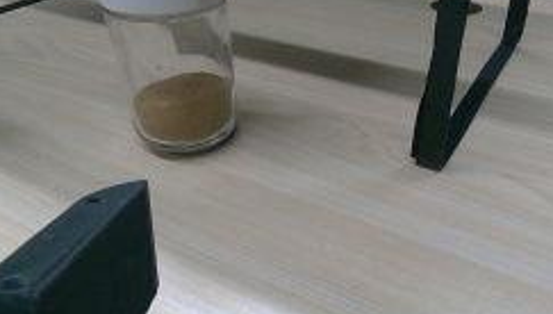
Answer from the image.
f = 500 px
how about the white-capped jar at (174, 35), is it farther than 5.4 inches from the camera yep
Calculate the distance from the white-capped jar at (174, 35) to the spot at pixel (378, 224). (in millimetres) 165
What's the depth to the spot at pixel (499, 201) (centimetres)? 28.7
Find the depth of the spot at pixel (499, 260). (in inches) 9.8
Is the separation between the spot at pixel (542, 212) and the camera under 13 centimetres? nope
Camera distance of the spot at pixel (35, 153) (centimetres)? 36.1
